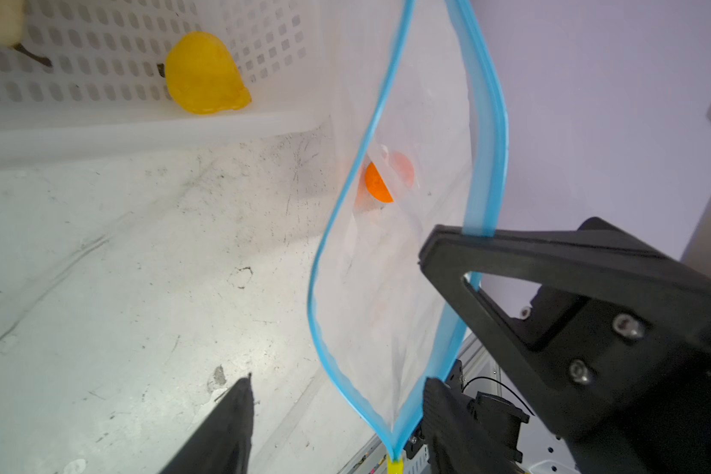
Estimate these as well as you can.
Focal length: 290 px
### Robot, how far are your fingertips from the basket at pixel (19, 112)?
248 mm

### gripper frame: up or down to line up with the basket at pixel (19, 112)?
up

